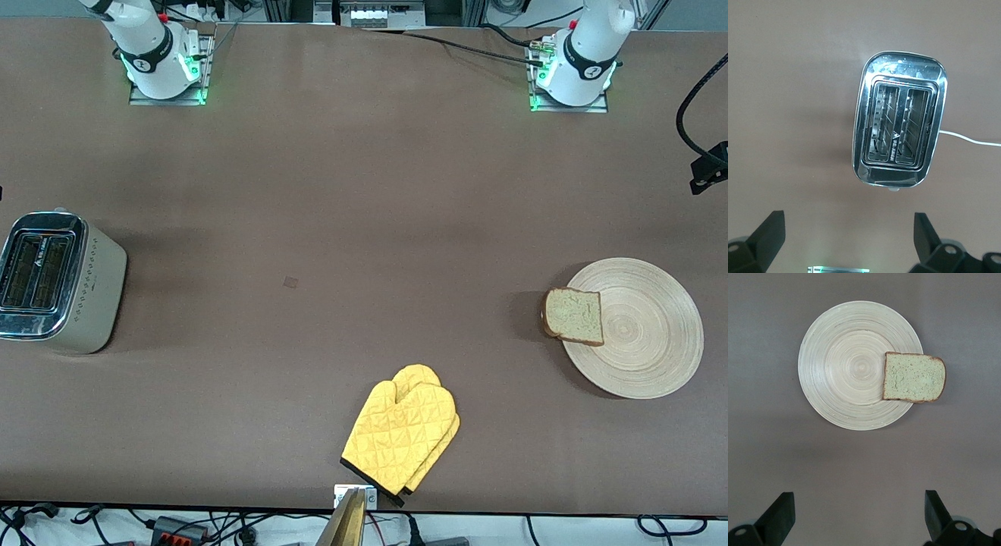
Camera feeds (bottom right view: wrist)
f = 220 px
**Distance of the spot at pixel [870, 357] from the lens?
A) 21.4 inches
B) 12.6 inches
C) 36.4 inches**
A) 21.4 inches

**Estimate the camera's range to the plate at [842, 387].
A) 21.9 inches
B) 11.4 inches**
A) 21.9 inches

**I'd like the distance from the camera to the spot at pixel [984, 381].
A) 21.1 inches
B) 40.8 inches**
A) 21.1 inches

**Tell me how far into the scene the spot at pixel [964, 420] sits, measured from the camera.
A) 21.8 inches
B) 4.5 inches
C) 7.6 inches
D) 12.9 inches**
A) 21.8 inches

